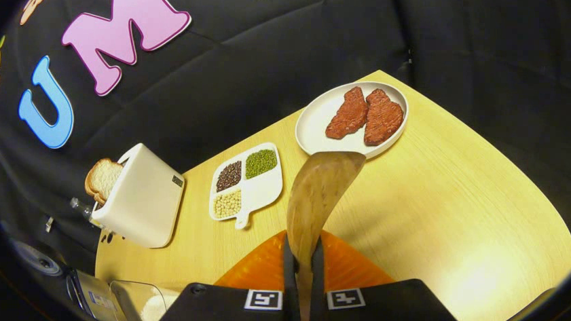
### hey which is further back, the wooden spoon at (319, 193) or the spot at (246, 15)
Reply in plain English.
The spot at (246, 15), it's more distant.

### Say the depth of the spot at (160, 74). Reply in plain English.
Somewhere near 18.6 inches.

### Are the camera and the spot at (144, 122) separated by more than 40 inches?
No

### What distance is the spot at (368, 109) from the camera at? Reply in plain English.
Approximately 13.9 inches.

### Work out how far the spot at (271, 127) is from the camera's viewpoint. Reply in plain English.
19.9 inches.

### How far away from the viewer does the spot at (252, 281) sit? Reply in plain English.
That's 3.3 inches.

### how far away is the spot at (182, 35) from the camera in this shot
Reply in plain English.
The camera is 16.6 inches from the spot at (182, 35).

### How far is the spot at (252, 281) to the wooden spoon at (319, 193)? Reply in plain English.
Roughly 2.3 inches.

